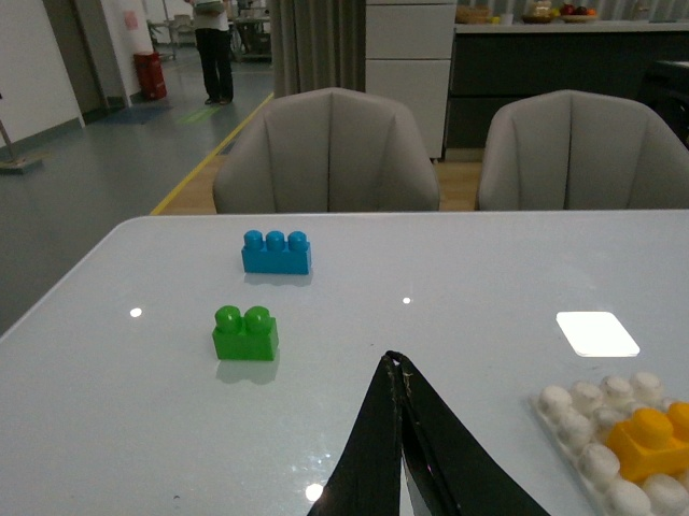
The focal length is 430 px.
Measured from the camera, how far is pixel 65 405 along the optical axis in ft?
1.440

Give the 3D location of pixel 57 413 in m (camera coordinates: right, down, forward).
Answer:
(-0.290, 0.151, 0.431)

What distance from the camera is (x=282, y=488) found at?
0.355 meters

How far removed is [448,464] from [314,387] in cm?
39.9

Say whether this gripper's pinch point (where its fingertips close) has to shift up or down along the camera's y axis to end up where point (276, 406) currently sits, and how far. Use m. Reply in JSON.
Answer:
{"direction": "down", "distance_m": 0.122}

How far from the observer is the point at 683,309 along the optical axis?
21.81 inches

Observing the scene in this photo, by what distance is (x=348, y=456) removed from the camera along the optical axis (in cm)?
6.9

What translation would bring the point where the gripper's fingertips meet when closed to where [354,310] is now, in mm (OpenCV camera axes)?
(5, 39, 464)

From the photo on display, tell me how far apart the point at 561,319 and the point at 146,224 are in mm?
725

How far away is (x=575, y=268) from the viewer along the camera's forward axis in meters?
0.646

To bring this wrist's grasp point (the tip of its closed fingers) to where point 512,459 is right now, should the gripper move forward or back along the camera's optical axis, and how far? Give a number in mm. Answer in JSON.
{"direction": "forward", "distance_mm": 271}

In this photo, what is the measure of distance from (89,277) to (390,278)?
456mm

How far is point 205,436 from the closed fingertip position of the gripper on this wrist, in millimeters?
359

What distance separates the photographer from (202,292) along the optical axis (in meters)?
0.605

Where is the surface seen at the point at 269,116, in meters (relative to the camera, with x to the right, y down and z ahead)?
(-0.166, -0.329, 0.955)

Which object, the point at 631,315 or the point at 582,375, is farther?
the point at 631,315

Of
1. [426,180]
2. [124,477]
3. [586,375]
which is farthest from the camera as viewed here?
[426,180]

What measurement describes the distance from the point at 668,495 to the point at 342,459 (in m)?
0.368

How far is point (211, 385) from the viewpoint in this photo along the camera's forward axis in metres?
0.457

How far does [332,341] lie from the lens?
1.679ft

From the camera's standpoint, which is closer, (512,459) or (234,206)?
(512,459)

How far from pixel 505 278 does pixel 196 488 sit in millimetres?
479

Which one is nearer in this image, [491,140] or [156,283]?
[156,283]

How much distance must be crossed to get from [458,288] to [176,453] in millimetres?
406

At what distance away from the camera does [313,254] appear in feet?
2.287

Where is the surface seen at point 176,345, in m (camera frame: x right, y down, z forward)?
(-0.201, 0.097, 0.512)

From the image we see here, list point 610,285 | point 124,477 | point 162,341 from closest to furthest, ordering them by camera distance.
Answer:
point 124,477 < point 162,341 < point 610,285
